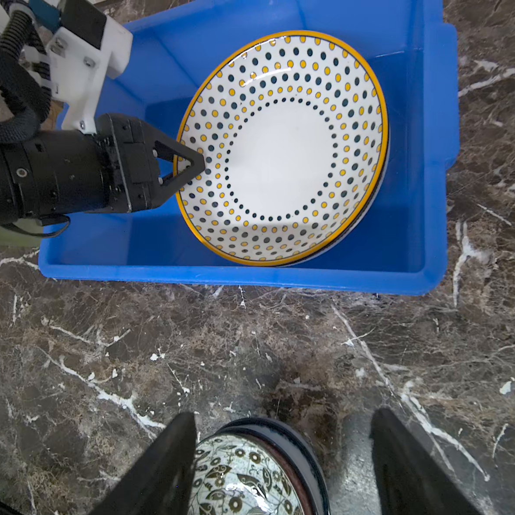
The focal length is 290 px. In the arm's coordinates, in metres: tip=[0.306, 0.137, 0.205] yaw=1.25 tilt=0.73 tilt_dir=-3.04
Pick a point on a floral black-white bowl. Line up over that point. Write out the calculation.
Floral black-white bowl: pixel (241, 480)
Going straight down, the gripper lands at: (354, 354)
Error right in the picture: about -0.096 m
Error up in the picture: about -0.098 m
Picture right, in the arm's axes = (cos(yaw), sin(yaw)) = (cos(1.25), sin(1.25)) = (0.315, 0.949)
Picture up, in the arm's axes = (-sin(yaw), cos(yaw)) = (-0.949, 0.315)
Move = error right * picture right + error up * picture up = -0.096 * (0.315, 0.949) + (-0.098) * (-0.949, 0.315) = (0.063, -0.122) m
Target = tip + move = (0.306, 0.137) + (0.063, -0.122) = (0.369, 0.015) m
Length of the move = sqrt(0.063^2 + (-0.122)^2) = 0.137 m
Already lined up (within 0.02 m)? 0.137 >= 0.02, so no
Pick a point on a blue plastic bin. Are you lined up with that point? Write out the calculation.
Blue plastic bin: pixel (228, 275)
Going straight down, the gripper lands at: (354, 354)
Error right in the picture: about -0.077 m
Error up in the picture: about 0.061 m
Picture right, in the arm's axes = (cos(yaw), sin(yaw)) = (cos(1.25), sin(1.25)) = (0.315, 0.949)
Picture up, in the arm's axes = (-sin(yaw), cos(yaw)) = (-0.949, 0.315)
Move = error right * picture right + error up * picture up = -0.077 * (0.315, 0.949) + 0.061 * (-0.949, 0.315) = (-0.082, -0.054) m
Target = tip + move = (0.306, 0.137) + (-0.082, -0.054) = (0.224, 0.083) m
Length of the move = sqrt((-0.082)^2 + (-0.054)^2) = 0.098 m
Lined up (within 0.02 m)? 0.098 >= 0.02, so no
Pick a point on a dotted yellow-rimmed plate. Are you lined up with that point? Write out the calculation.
Dotted yellow-rimmed plate: pixel (283, 149)
Going straight down, the gripper lands at: (354, 354)
Error right in the picture: about -0.055 m
Error up in the picture: about 0.183 m
Picture right, in the arm's axes = (cos(yaw), sin(yaw)) = (cos(1.25), sin(1.25)) = (0.315, 0.949)
Picture up, in the arm's axes = (-sin(yaw), cos(yaw)) = (-0.949, 0.315)
Move = error right * picture right + error up * picture up = -0.055 * (0.315, 0.949) + 0.183 * (-0.949, 0.315) = (-0.191, 0.005) m
Target = tip + move = (0.306, 0.137) + (-0.191, 0.005) = (0.115, 0.142) m
Length of the move = sqrt((-0.191)^2 + 0.005^2) = 0.191 m
Lined up (within 0.02 m)? 0.191 >= 0.02, so no
